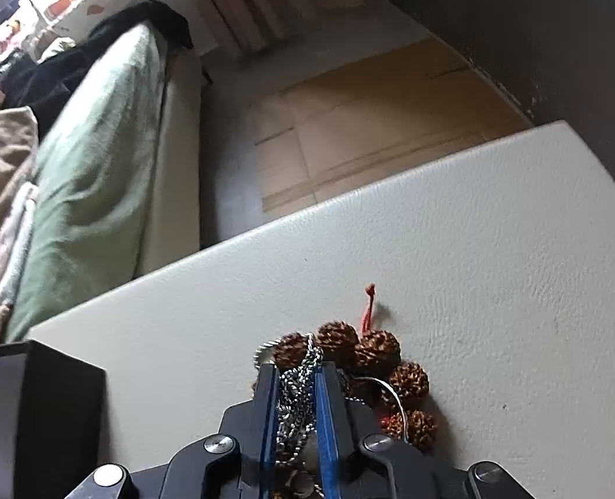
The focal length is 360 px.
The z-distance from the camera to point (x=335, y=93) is 39.5 inches.
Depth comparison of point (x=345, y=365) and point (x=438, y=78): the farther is point (x=438, y=78).
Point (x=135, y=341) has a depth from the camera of 7.7 inches.
